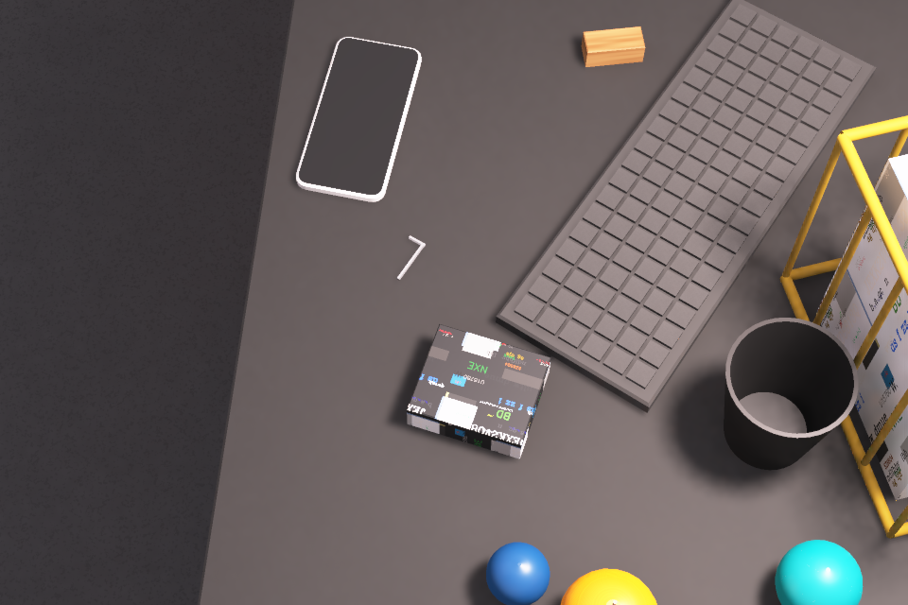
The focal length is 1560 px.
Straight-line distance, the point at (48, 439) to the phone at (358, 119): 0.81 metres.
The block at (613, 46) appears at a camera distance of 1.24 metres.
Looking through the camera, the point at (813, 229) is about 1.19 metres away.
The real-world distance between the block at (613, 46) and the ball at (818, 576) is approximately 0.46 metres.
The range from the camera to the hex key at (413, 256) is 1.17 metres.
